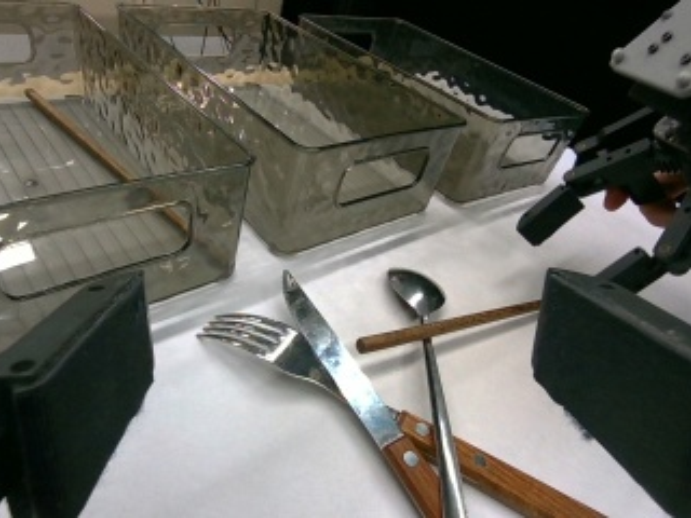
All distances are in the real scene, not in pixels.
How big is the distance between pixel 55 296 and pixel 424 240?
0.244 metres

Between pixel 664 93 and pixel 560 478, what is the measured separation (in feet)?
0.650

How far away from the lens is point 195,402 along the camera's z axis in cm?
20.1

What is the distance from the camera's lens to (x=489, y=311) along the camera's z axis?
282mm

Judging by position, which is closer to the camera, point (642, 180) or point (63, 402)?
point (63, 402)

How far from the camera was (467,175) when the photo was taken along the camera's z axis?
0.387 m

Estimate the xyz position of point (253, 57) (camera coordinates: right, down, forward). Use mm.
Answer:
(-97, -213, 487)

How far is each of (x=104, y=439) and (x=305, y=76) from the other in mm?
440

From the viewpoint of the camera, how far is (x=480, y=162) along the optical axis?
0.380 meters

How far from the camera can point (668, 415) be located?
2.76 inches

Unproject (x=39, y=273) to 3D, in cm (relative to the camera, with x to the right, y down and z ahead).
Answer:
(-15.8, 0.7, 23.0)

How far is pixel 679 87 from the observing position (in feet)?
0.766

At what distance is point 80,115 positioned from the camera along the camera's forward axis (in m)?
0.365

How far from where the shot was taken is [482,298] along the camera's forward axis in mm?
313

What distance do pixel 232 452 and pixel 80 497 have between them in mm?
135

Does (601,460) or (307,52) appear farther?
(307,52)

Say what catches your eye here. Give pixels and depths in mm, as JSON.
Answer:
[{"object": "cutlery", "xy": [322, 357], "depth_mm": 224}]

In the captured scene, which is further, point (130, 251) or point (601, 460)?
point (130, 251)
